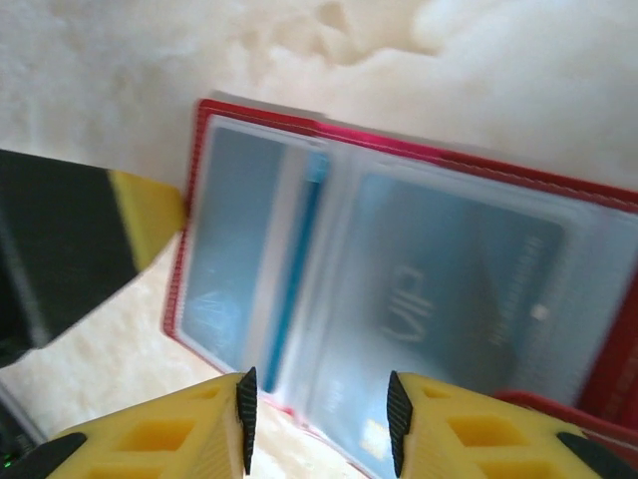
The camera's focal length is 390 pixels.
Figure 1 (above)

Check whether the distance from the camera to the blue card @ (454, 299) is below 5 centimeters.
No.

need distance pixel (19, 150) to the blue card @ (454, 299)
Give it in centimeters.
33.5

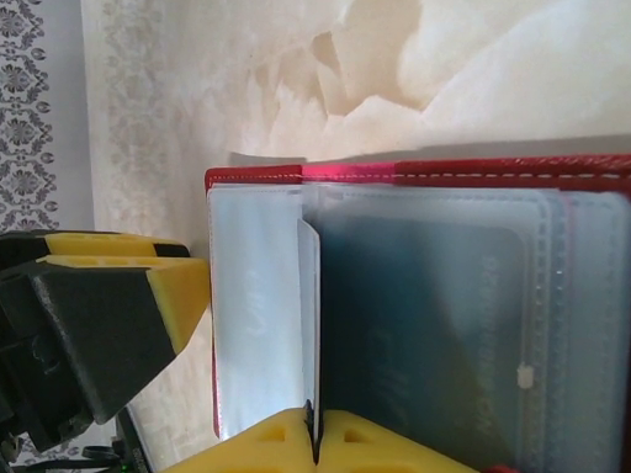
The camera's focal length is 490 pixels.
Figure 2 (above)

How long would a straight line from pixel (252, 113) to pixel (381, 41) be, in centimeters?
6.8

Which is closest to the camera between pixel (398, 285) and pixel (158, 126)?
pixel (398, 285)

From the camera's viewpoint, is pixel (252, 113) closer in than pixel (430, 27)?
No.

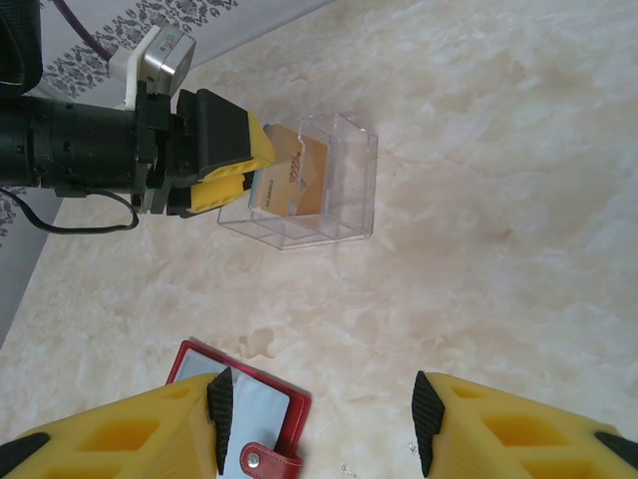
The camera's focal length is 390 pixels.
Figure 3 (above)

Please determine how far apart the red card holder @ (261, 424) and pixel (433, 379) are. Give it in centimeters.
25.6

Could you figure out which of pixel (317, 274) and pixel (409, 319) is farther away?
pixel (317, 274)

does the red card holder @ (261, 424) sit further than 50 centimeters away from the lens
No.

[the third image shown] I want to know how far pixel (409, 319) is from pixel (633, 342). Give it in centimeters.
12.9

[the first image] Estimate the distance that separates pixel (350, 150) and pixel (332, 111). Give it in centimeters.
1.7

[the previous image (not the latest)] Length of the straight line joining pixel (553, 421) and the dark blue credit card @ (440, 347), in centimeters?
2.3

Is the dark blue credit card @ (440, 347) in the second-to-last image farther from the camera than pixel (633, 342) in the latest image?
No.

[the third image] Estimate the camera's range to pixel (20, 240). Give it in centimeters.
69.6

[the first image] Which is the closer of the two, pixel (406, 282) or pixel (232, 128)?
pixel (406, 282)

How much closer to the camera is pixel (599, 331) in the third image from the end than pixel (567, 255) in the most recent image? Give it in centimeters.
16.0

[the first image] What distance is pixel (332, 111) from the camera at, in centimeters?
12.7

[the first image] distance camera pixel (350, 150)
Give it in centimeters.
12.0

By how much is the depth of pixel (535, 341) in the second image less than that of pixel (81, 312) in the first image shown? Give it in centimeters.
5.1

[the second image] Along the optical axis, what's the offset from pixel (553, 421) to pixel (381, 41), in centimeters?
3.3

